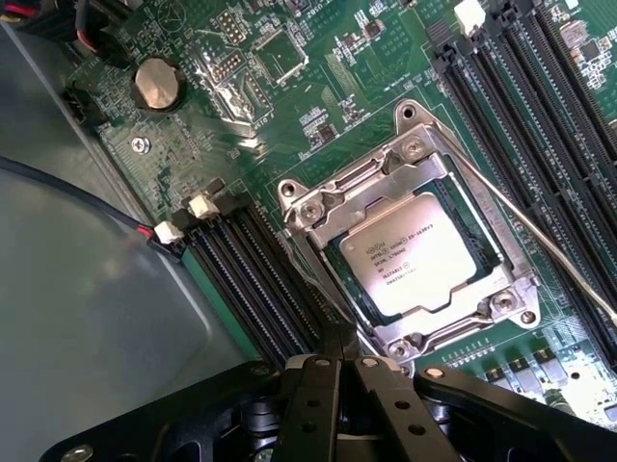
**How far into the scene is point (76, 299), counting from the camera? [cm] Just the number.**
12.5

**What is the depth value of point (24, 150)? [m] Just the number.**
0.138

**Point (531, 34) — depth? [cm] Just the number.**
12.7

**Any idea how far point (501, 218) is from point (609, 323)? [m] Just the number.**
0.058

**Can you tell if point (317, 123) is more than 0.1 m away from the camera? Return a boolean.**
true

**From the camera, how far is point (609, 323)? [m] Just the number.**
0.143

